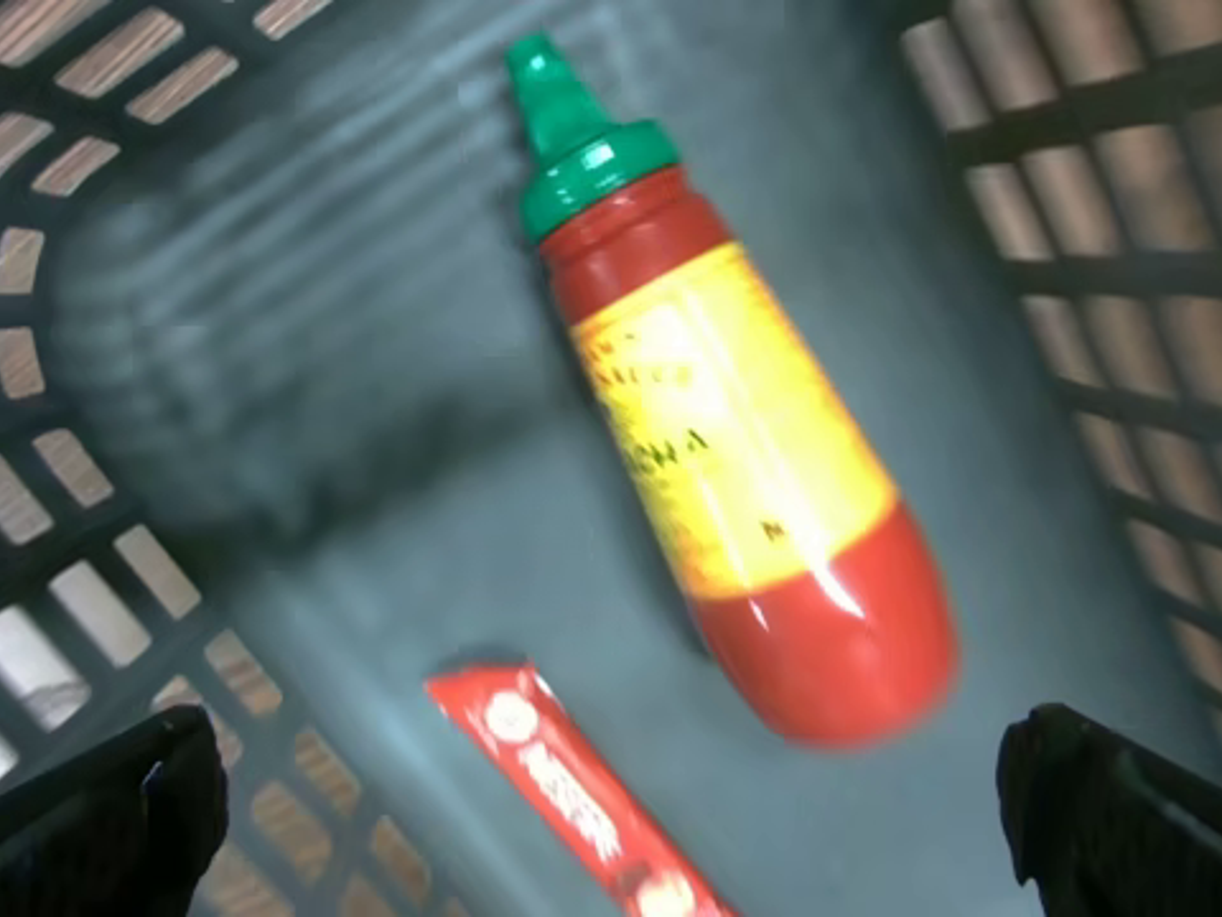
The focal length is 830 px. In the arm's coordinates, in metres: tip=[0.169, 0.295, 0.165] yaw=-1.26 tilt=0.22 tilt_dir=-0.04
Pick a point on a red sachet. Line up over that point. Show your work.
Red sachet: at (495, 699)
Where the gripper would land: (582, 450)
Gap right in the image ≈ -0.027 m
Gap up in the image ≈ -0.077 m
Image right, in the arm's axes = (cos(yaw), sin(yaw)) = (cos(-1.26), sin(-1.26)) = (0.306, -0.952)
Image up, in the arm's axes = (-sin(yaw), cos(yaw)) = (0.952, 0.306)
Move = gap right * image right + gap up * image up = -0.027 * (0.306, -0.952) + (-0.077) * (0.952, 0.306) = (-0.082, 0.002) m
Target = tip + move = (0.169, 0.295) + (-0.082, 0.002) = (0.087, 0.297) m
Length of the move = sqrt((-0.082)^2 + 0.002^2) = 0.082 m
Lined up before the move (within 0.02 m)? 0.082 >= 0.02, so no
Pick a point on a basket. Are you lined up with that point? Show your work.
Basket: at (217, 475)
Where the gripper would land: (582, 450)
Gap right in the image ≈ -0.103 m
Gap up in the image ≈ -0.007 m
Image right, in the arm's axes = (cos(yaw), sin(yaw)) = (cos(-1.26), sin(-1.26)) = (0.306, -0.952)
Image up, in the arm's axes = (-sin(yaw), cos(yaw)) = (0.952, 0.306)
Move = gap right * image right + gap up * image up = -0.103 * (0.306, -0.952) + (-0.007) * (0.952, 0.306) = (-0.038, 0.096) m
Target = tip + move = (0.169, 0.295) + (-0.038, 0.096) = (0.131, 0.391) m
Length of the move = sqrt((-0.038)^2 + 0.096^2) = 0.103 m
Lined up (within 0.02 m)? 0.103 >= 0.02, so no
